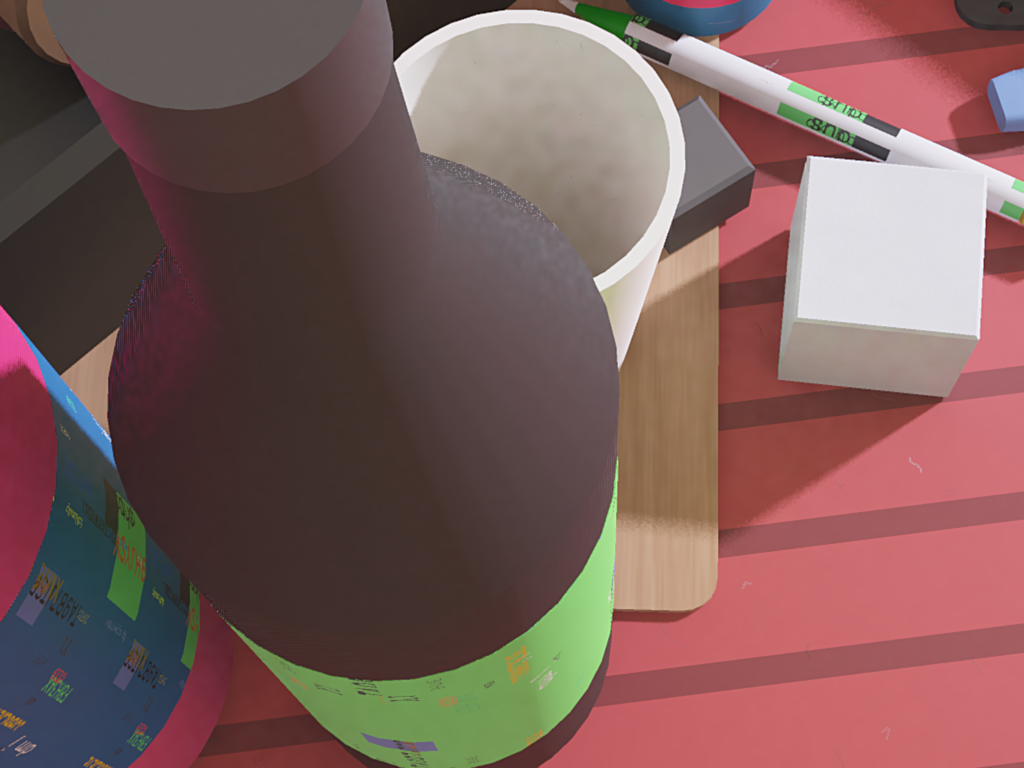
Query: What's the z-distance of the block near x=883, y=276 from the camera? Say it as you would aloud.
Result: four hundred thirty-two millimetres
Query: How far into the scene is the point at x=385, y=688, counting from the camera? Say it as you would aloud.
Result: three hundred two millimetres
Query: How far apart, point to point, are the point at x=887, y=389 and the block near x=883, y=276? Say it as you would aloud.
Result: forty-three millimetres
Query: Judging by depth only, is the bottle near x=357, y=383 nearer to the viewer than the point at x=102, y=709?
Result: yes
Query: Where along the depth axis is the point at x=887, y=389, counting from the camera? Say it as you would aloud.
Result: four hundred sixty-six millimetres
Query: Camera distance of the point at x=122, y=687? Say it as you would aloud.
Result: three hundred sixty-seven millimetres
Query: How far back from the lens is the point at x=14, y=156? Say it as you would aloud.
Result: four hundred ninety-seven millimetres
